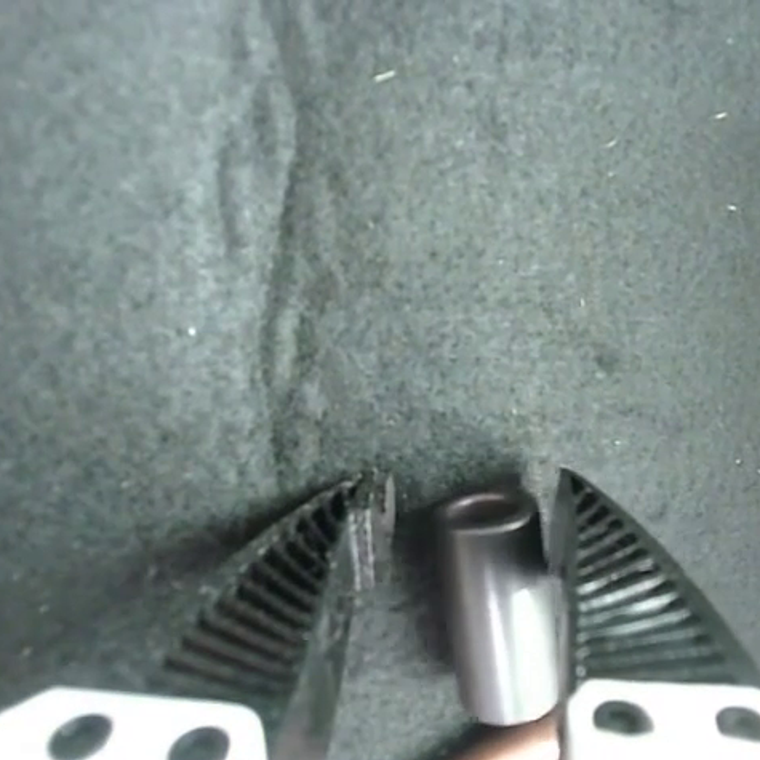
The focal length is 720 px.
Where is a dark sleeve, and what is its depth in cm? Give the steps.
Pixel: (490, 615)
Opposite edges: (488, 492), (519, 721)
Size in the image = √((519 - 488)² + (721 - 492)²) = 231 px
Physical size ≈ 4.2 cm
Distance from the camera = focal length · physical size / size in the image = 720 · 4.2 / 231 = 13.1 cm
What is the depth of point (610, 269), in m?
0.15
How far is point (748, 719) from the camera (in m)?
0.08
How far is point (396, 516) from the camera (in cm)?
14.0
